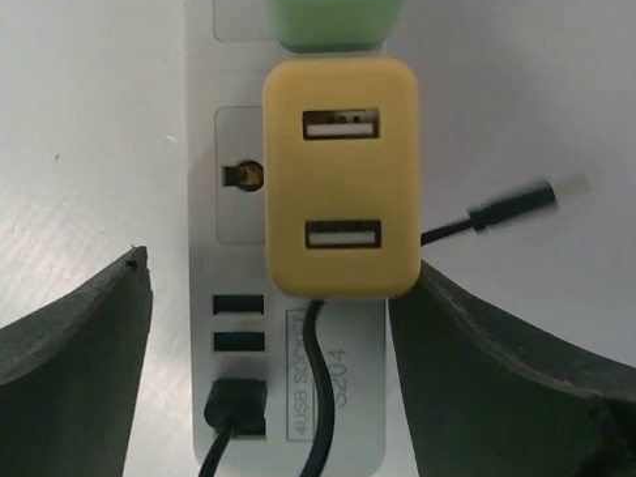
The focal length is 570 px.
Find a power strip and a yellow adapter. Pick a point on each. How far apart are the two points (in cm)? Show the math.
Power strip: at (235, 51), depth ≈ 13.3 cm
Yellow adapter: at (342, 171), depth ≈ 9.2 cm
Offset across the image ≈ 3.6 cm
Depth offset = 13.3 - 9.2 = 4.1 cm
Distance = √(offset across the image² + depth offset²) = √(3.6² + 4.1²) = 5.5 cm
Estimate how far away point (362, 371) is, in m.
0.14
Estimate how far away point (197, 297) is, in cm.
13.9
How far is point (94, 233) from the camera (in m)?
0.17
